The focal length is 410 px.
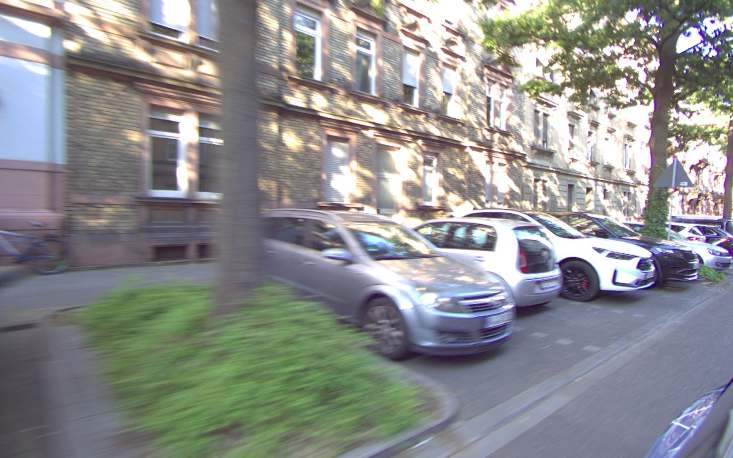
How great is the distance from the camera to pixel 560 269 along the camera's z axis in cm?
653

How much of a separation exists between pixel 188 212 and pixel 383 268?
6829 millimetres

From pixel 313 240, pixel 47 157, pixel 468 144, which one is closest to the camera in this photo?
pixel 313 240

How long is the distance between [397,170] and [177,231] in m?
7.92

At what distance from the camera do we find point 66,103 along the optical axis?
8.00 metres

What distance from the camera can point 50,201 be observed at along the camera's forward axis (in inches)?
310

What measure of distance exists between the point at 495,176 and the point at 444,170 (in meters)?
3.64

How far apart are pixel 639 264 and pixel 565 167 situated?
17.8 metres

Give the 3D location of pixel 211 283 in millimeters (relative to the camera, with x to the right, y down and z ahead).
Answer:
(-2752, 934, 7154)

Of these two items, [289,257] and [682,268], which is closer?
[289,257]

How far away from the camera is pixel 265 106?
3.31m

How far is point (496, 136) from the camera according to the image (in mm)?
18350

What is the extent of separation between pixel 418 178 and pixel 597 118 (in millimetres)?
17487

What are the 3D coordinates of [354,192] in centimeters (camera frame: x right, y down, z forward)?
(-38, -113, 1313)

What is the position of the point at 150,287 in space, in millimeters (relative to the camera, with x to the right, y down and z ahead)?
(-2728, 706, 5101)

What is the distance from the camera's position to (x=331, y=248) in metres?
4.64

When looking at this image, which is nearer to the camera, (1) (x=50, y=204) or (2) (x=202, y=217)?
(1) (x=50, y=204)

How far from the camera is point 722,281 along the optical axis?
10144mm

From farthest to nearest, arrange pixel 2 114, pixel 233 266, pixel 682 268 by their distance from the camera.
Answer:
pixel 682 268 > pixel 2 114 > pixel 233 266

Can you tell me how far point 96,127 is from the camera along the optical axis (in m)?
8.24

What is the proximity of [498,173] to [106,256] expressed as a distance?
613 inches

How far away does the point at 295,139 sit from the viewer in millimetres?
11561

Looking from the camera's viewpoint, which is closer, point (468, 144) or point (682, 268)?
point (682, 268)
